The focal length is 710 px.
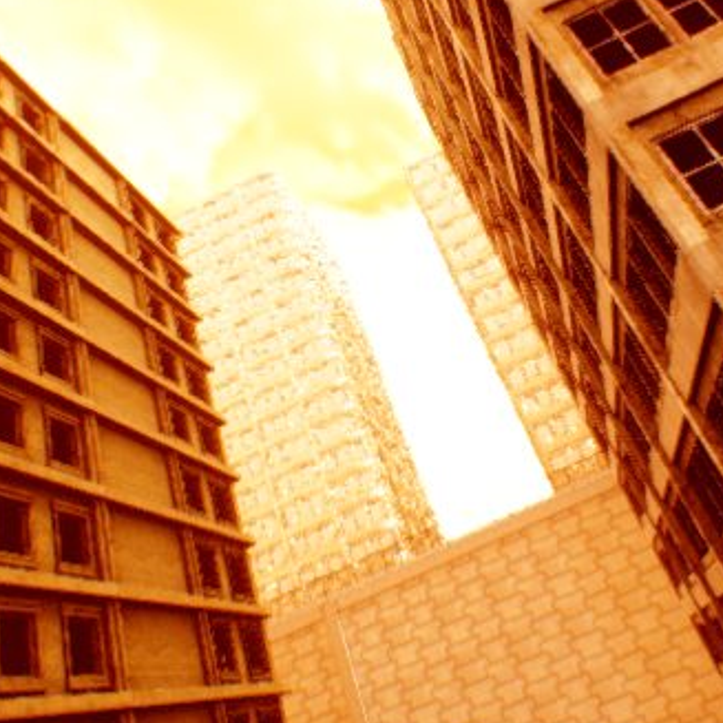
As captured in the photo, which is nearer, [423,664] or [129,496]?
[129,496]

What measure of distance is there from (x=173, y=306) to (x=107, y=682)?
19.3 m

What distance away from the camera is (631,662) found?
4716 centimetres

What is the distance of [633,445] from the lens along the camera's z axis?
22910 millimetres

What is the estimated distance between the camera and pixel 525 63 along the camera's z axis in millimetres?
12998

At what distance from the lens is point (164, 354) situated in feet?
107

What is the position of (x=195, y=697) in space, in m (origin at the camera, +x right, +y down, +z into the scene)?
(-4.96, 10.15, 23.40)

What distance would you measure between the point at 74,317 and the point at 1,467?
26.1ft

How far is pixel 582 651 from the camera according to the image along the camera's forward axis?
48331mm

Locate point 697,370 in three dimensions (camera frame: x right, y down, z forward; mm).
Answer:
(5788, 121, 11789)

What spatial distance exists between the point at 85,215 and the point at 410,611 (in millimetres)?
36190

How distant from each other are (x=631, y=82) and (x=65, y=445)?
20.9m

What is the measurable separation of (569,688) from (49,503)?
38939 millimetres

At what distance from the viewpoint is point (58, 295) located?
2627cm

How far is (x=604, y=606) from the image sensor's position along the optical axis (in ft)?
160

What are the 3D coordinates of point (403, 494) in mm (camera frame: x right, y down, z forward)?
(4703, 13511, 75833)

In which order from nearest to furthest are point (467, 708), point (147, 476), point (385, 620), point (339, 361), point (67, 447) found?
point (67, 447) < point (147, 476) < point (467, 708) < point (385, 620) < point (339, 361)

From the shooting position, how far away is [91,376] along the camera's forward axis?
25641mm

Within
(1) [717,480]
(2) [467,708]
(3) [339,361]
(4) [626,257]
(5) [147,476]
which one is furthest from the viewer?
(3) [339,361]

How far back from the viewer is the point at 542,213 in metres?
19.5

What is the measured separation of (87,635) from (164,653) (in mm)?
2797

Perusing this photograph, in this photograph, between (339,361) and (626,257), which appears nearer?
(626,257)

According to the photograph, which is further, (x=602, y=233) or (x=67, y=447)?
(x=67, y=447)
